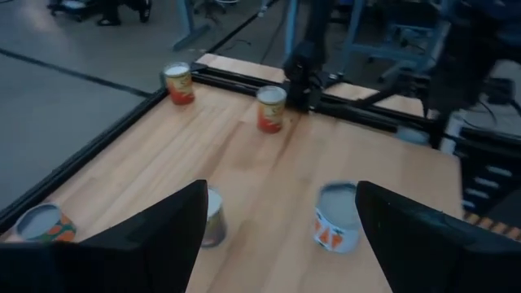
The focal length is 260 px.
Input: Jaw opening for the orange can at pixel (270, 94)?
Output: About 2.4 inches.
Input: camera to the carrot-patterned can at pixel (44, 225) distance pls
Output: About 16.9 inches.
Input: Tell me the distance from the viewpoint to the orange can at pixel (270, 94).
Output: About 24.9 inches.
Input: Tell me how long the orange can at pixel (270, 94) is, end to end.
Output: About 4.6 inches.
